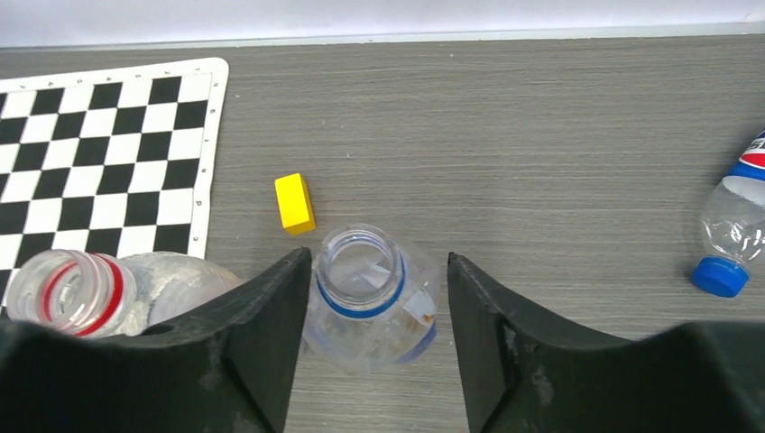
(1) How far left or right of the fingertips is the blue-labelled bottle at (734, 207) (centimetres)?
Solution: Right: 31.2cm.
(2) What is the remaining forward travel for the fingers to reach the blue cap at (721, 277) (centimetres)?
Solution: 7.1cm.
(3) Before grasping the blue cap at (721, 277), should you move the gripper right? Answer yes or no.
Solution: Yes.
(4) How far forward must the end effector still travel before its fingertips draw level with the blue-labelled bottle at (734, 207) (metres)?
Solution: 0.143m.
